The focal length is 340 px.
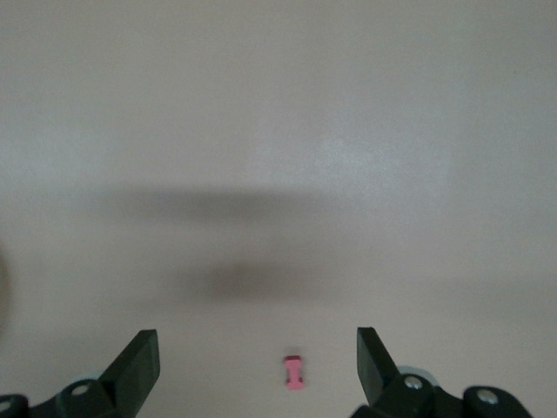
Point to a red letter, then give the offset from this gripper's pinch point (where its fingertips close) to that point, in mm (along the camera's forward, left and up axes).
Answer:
(294, 371), offset (170, -25, -100)

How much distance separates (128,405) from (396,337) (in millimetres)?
278

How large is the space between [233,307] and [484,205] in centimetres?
26.2

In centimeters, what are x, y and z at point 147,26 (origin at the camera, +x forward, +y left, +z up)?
(31.8, 12.6, 17.5)

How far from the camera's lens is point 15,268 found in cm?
34.3

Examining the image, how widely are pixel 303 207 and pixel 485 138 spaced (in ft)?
0.598

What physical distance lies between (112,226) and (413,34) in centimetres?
34.2

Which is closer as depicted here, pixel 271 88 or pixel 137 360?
pixel 137 360

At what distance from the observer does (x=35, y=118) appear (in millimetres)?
329

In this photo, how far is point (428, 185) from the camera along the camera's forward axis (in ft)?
1.046

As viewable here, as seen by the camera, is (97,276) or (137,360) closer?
(137,360)

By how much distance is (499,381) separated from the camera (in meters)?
0.331

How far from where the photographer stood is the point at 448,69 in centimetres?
31.0

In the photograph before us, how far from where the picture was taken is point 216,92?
32.0 cm

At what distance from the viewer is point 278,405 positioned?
1.124 ft

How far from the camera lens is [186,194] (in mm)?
329

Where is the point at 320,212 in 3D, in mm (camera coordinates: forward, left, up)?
(325, -39, -2)

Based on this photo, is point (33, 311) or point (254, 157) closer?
point (254, 157)
